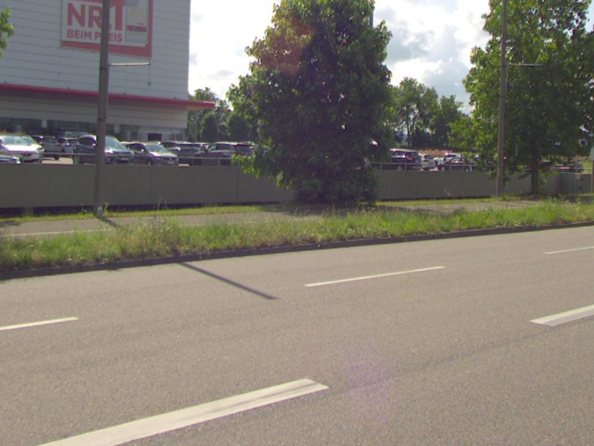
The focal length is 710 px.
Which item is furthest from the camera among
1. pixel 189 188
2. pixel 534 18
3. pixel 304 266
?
pixel 534 18

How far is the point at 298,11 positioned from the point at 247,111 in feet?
10.9

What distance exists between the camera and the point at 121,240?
10.5m

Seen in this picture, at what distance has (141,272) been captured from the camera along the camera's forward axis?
31.4ft

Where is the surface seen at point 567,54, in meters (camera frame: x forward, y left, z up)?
(28.72, -10.98, 6.59)

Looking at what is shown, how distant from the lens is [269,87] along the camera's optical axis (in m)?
19.8

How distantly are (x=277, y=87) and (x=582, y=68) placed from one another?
15843 mm

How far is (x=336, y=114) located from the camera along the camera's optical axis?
63.9 ft

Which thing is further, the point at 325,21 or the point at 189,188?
the point at 189,188

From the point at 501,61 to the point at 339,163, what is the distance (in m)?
11.0

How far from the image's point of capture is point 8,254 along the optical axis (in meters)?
9.28

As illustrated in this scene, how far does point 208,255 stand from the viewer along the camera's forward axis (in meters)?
11.3

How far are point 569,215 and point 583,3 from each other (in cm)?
1387

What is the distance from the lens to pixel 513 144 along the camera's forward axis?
3007 centimetres

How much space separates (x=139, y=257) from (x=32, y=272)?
1.62 metres

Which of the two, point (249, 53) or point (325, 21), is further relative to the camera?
point (249, 53)

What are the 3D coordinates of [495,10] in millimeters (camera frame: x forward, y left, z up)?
(29930, -8485, 8728)

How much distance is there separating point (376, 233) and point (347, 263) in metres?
3.42

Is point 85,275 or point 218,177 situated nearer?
point 85,275

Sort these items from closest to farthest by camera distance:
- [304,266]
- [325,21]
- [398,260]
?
[304,266] < [398,260] < [325,21]

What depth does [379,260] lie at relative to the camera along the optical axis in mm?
11201

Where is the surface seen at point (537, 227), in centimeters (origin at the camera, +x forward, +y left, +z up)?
(1797, -597, -10)

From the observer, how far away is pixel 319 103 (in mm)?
20271
